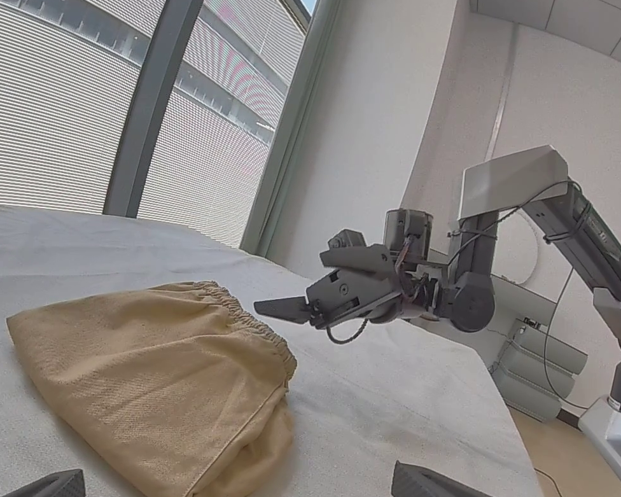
Q1. Which is the more distant of the spot at pixel column 113, row 142 and the spot at pixel column 410, row 46?
A1. The spot at pixel column 410, row 46.

Q2. Check the photo: how much farther is the spot at pixel column 257, row 126 than the spot at pixel column 413, row 403? Roughly is fine.
A2. 1.6 m.

Q3. Camera distance of the spot at pixel column 9, row 182? Roughly is fine.
A3. 0.9 m.

Q4. The spot at pixel column 257, row 126 to the spot at pixel column 118, row 420, how far? Roughly is fine.
A4. 2.1 m.

